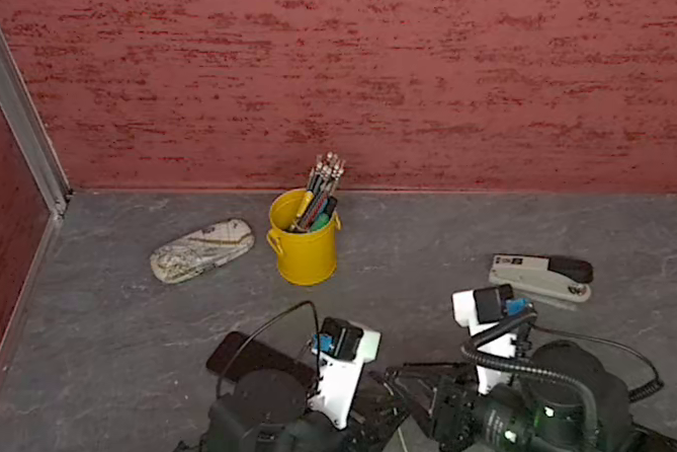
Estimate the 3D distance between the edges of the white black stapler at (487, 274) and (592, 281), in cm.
15.3
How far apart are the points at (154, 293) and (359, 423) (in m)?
0.566
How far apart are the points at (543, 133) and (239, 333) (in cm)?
57.3
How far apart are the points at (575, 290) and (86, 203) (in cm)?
81.4
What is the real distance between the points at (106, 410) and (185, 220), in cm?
35.8
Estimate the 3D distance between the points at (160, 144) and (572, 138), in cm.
66.7
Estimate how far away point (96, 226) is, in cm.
120.4
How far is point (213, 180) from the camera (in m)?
1.239
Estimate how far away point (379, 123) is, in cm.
114.8
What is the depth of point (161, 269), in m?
1.103
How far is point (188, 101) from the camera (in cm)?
112.2
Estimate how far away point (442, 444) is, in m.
0.631
